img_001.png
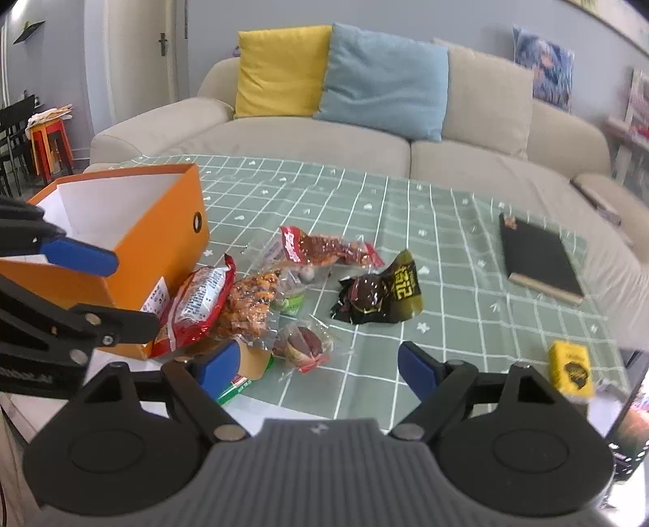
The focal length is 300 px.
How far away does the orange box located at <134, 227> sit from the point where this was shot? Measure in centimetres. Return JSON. {"result_cm": 22.4}
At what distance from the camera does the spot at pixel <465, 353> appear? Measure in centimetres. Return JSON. {"result_cm": 28.0}
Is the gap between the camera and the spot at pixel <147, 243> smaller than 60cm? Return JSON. {"result": true}
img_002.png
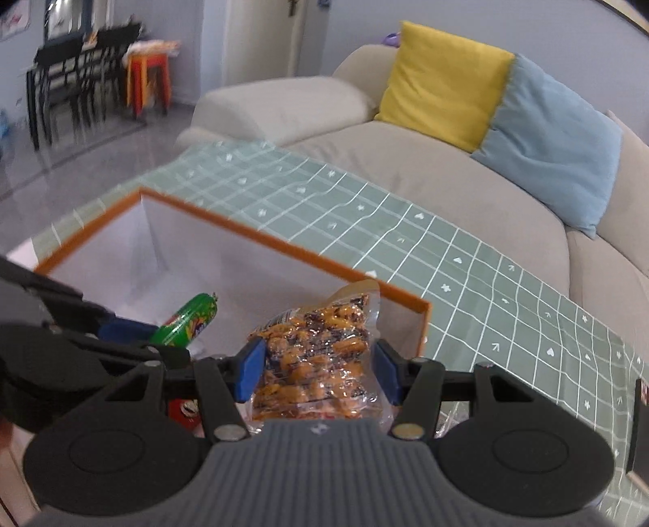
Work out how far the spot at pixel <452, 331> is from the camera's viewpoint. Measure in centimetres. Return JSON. {"result_cm": 33.6}
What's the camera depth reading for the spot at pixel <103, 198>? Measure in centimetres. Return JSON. {"result_cm": 42.4}
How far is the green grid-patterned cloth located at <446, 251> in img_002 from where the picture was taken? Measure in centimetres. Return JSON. {"result_cm": 44.7}
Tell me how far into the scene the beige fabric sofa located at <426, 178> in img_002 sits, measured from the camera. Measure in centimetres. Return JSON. {"result_cm": 60.1}
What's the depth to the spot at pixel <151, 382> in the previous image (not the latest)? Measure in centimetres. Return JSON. {"result_cm": 7.9}
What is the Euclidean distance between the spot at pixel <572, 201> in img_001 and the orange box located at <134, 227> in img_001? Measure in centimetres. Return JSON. {"result_cm": 96.8}
